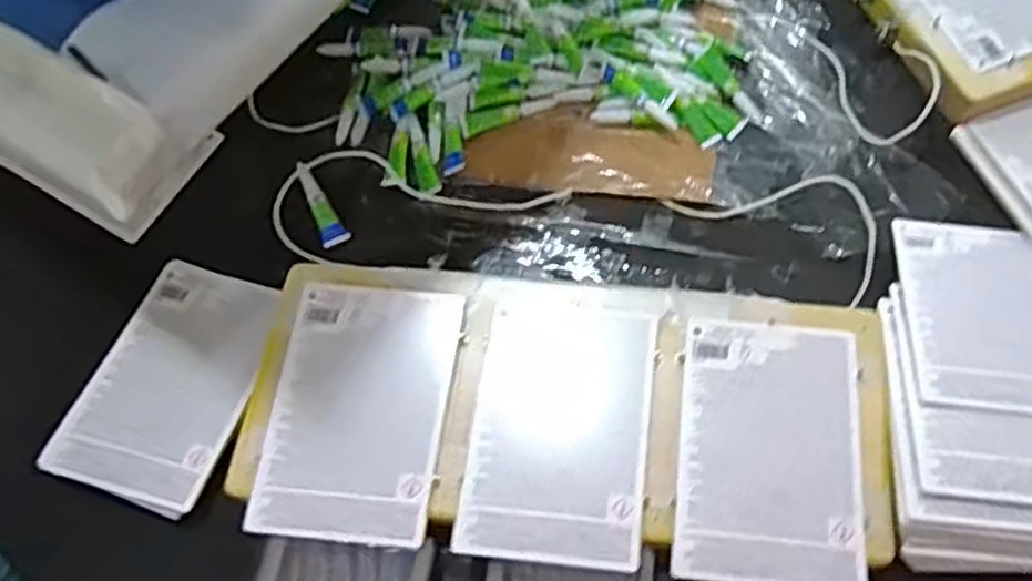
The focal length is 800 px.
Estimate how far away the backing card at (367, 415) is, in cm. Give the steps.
Edge pixels: (377, 286), (332, 543)
True span ≈ 17.5 cm
Apparent span = √((377 - 332)² + (543 - 286)²) = 261 px
Distance = focal length · true span / apparent span = 800 · 17.5 / 261 = 53.6 cm
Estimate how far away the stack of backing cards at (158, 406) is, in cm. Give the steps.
Edge pixels: (224, 275), (109, 495)
True span ≈ 17.9 cm
Apparent span = √((224 - 109)² + (495 - 275)²) = 248 px
Distance = focal length · true span / apparent span = 800 · 17.9 / 248 = 57.7 cm
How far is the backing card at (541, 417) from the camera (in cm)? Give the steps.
Edge pixels: (570, 299), (542, 565)
True span ≈ 17.6 cm
Apparent span = √((570 - 542)² + (565 - 299)²) = 267 px
Distance = focal length · true span / apparent span = 800 · 17.6 / 267 = 52.7 cm
